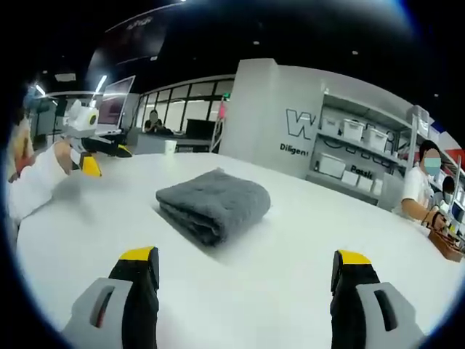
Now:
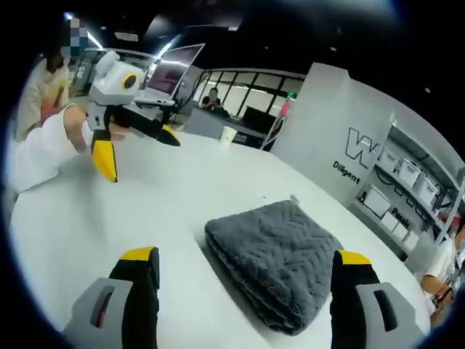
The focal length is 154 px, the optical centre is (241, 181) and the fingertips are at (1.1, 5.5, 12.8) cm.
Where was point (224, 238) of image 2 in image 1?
[169, 196]
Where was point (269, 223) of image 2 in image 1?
[202, 184]
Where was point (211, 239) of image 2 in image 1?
[161, 201]
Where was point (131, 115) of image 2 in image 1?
[96, 142]
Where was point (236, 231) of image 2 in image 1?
[177, 192]
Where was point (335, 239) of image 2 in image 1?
[254, 183]
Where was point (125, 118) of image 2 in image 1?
[92, 146]
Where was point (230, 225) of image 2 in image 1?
[172, 190]
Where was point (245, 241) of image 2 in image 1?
[182, 195]
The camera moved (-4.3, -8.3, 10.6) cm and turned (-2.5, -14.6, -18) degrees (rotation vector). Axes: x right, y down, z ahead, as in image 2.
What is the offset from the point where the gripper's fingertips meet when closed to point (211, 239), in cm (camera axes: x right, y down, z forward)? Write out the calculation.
In image 1: (161, 201)
Lens distortion: too large to triangulate
Estimated depth ≈ 17.7 cm
Right of the camera ≈ -3.6 cm
Down from the camera ≈ 7.1 cm
From the fingertips = (right, down, depth) − fingertips = (-3.6, 7.1, 17.7) − (1.1, 5.5, 12.8) = (-4.7, 1.6, 4.9) cm
Between the fingers? no
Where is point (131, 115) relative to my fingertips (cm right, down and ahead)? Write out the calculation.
In image 1: (96, 142)
Lens distortion: too large to triangulate
Estimated depth ≈ 19.1 cm
Right of the camera ≈ -18.3 cm
Down from the camera ≈ -11.1 cm
From the fingertips = (right, down, depth) − fingertips = (-18.3, -11.1, 19.1) − (1.1, 5.5, 12.8) = (-19.4, -16.6, 6.3) cm
Between the fingers? no
